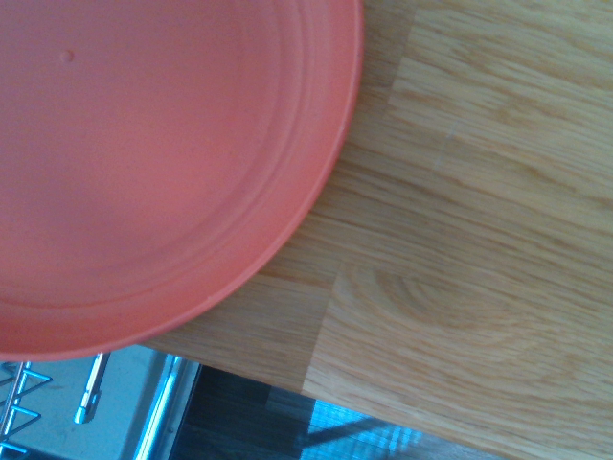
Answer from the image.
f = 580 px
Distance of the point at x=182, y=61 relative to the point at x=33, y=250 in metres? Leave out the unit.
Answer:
0.093
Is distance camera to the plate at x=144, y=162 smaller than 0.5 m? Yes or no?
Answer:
yes
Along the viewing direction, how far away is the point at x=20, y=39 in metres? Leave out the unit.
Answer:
0.227
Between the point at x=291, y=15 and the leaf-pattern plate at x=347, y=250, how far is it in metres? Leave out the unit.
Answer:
not visible
